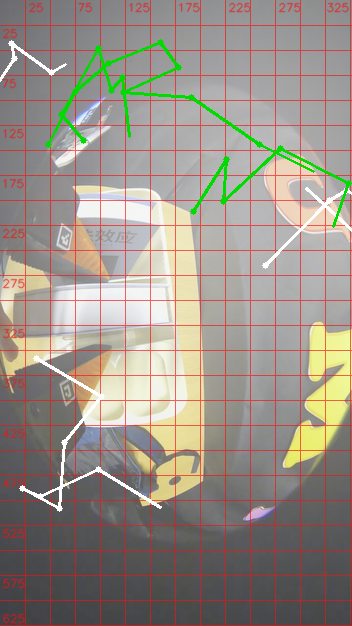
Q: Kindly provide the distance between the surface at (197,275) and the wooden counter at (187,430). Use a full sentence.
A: Measured point to point, the surface at (197,275) and the wooden counter at (187,430) are 492 mm apart.
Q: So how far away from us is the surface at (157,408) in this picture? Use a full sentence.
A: In this image, the depth of the surface at (157,408) is roughly 178 mm.
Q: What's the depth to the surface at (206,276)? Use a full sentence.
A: The camera sees the surface at (206,276) at a depth of 429 mm.
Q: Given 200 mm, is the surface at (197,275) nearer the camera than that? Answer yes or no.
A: no
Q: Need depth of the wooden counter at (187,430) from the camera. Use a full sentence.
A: In this image, the depth of the wooden counter at (187,430) is roughly 378 mm.
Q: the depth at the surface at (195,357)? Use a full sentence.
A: Looking through the camera, the surface at (195,357) is about 421 mm away.
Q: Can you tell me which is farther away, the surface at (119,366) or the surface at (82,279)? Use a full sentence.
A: Comparing the surface at (119,366) with the surface at (82,279), the object at greater depth is the surface at (119,366).
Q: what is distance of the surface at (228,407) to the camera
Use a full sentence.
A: The depth of the surface at (228,407) is 318 mm.
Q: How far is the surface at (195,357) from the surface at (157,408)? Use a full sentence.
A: The segment joining the surface at (195,357) and the surface at (157,408) has a length of 261 mm.
